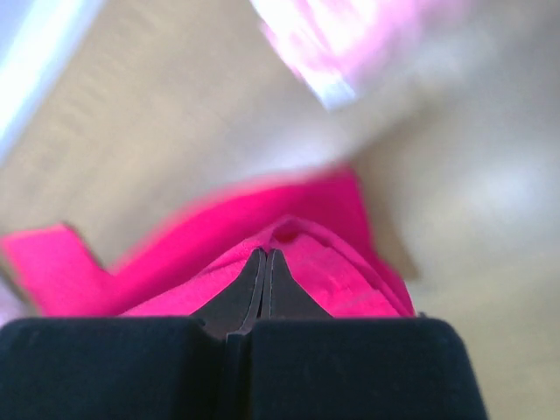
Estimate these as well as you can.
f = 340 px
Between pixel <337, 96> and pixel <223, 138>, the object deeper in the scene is pixel <223, 138>.
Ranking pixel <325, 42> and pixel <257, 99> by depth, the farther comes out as pixel <257, 99>.
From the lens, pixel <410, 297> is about 34.7 centimetres away.
